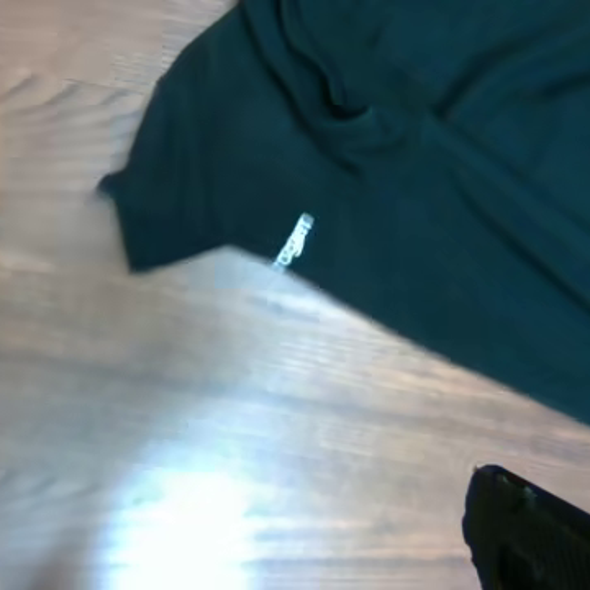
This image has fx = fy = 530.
**Question:** If the end effector travels 100 mm straight along where it's pointed, does it stop short of the plain black soft-fabric T-shirt @ <494, 138>?
Options: Yes | No
**Answer:** Yes

**Question:** Which way is the plain black soft-fabric T-shirt @ <494, 138>, left or right of the gripper jaws?
Options: left | right
**Answer:** right

